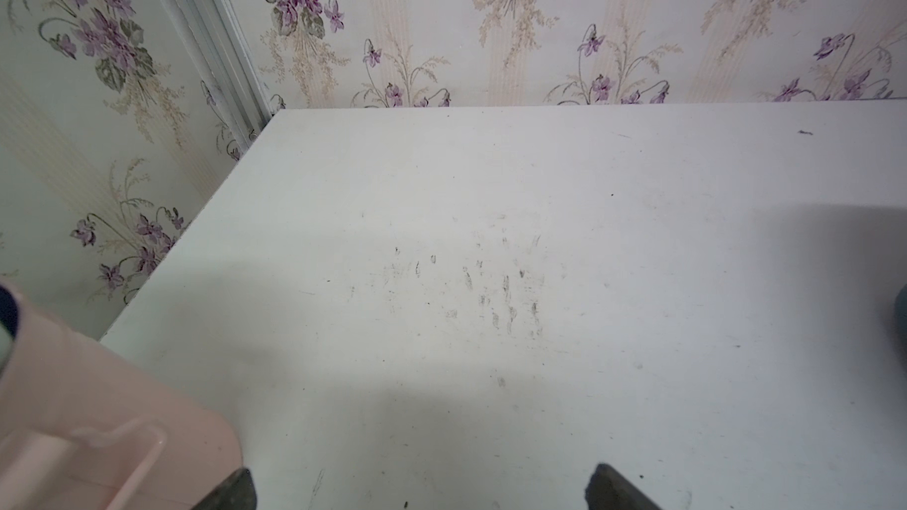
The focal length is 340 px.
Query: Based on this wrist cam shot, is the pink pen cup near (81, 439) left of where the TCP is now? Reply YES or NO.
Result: YES.
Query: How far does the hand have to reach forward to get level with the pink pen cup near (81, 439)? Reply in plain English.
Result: Ignoring sideways offset, the pink pen cup near (81, 439) is ahead of the fingertips along the tool axis by 0.5 centimeters.
